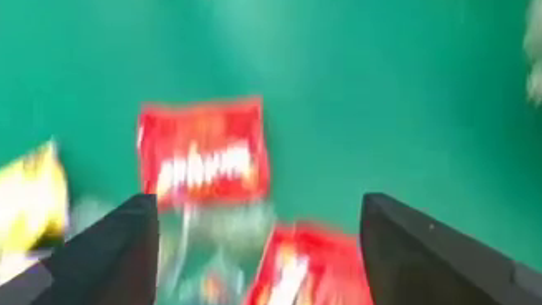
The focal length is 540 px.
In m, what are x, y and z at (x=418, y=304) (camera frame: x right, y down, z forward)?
(0.022, 0.023, 0.087)

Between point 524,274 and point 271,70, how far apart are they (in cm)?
31.6

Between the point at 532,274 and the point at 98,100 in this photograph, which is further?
the point at 98,100

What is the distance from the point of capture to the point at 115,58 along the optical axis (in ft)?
1.29

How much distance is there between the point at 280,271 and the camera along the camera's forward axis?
0.31 metres

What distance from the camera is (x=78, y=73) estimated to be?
392mm

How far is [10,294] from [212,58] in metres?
0.34

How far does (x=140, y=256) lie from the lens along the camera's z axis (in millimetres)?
85

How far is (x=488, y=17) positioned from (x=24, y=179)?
1.096ft

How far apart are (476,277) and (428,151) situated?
283 millimetres

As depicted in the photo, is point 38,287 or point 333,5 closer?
point 38,287

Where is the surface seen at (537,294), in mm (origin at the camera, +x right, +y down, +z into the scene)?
(32, 17, 70)

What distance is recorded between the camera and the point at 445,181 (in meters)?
0.34

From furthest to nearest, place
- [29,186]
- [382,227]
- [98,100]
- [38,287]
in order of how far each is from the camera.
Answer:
[98,100], [29,186], [382,227], [38,287]

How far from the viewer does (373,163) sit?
0.35 metres

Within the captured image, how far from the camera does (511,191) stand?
1.092ft

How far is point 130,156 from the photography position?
1.176 feet

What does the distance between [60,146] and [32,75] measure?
7.1cm

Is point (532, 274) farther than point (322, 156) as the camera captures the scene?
No

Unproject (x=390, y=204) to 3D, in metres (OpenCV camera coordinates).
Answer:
(0.021, 0.009, 0.100)

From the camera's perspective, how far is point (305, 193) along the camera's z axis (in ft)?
1.12

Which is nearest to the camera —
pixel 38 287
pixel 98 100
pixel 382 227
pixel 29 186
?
pixel 38 287

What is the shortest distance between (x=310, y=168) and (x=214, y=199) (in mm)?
64
